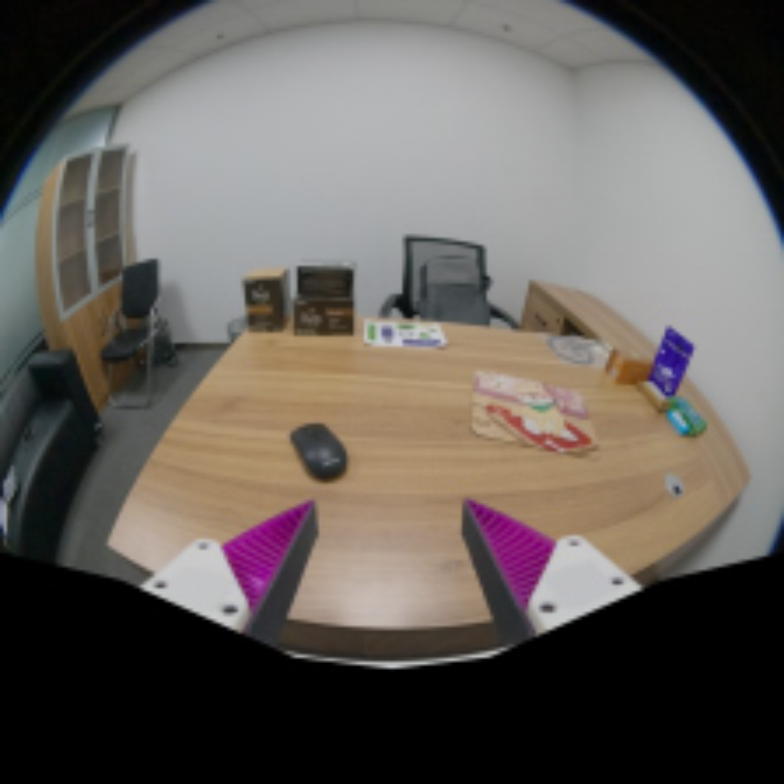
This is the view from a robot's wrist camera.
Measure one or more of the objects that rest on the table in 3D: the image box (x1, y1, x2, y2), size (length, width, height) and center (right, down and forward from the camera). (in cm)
1. black computer mouse: [290, 424, 346, 480]; [9.6, 5.7, 2.9]; [-10.2, 8.3, 40.8] cm

